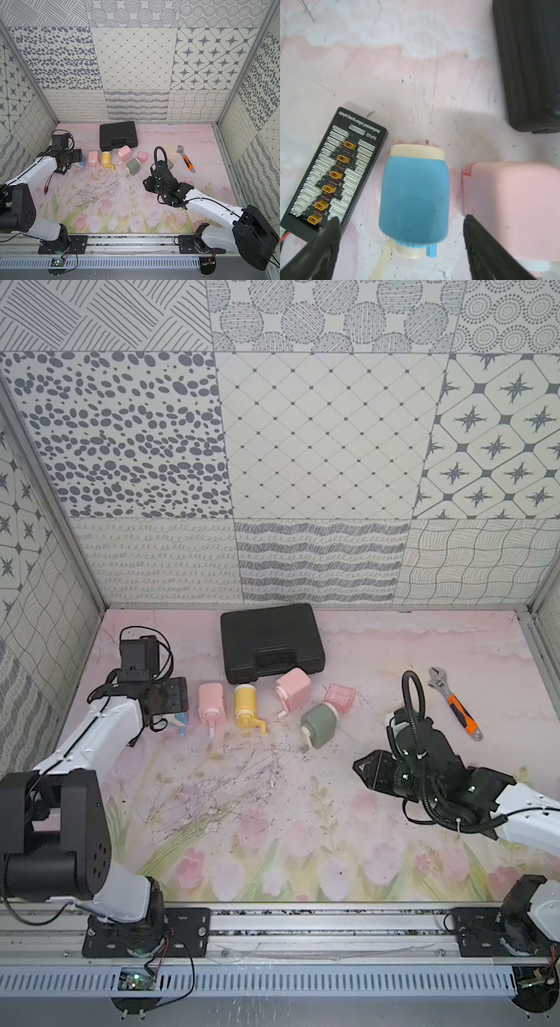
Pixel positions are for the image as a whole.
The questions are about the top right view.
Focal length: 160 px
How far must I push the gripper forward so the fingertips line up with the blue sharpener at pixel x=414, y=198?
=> Measured along the approach axis, the fingertips are short of the blue sharpener at pixel x=414, y=198 by 1.8 cm.
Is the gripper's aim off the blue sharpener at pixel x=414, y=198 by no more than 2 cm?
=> yes
